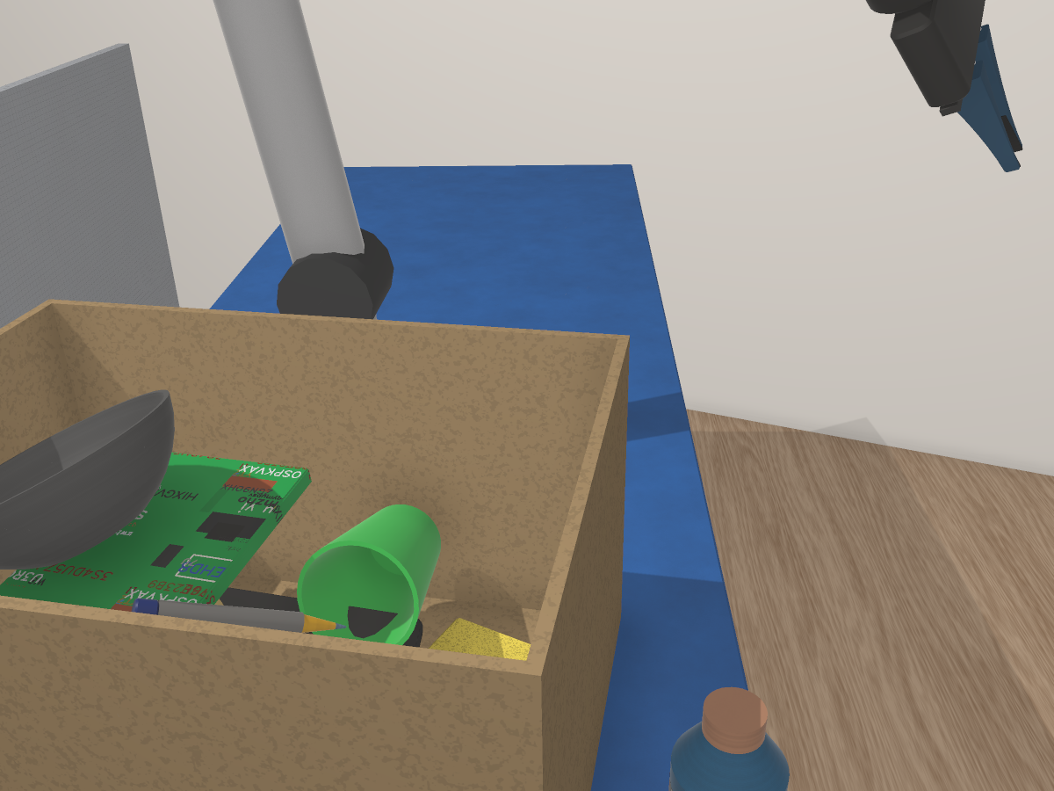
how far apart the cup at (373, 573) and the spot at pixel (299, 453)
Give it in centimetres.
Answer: About 9.8 cm
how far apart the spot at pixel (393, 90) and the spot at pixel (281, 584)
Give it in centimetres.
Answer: About 241.8 cm
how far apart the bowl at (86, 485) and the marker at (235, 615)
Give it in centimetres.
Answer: About 10.5 cm
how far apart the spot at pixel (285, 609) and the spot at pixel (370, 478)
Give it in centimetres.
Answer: About 10.8 cm
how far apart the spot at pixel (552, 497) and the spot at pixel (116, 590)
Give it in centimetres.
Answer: About 27.5 cm
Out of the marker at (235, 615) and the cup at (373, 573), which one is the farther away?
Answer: The cup
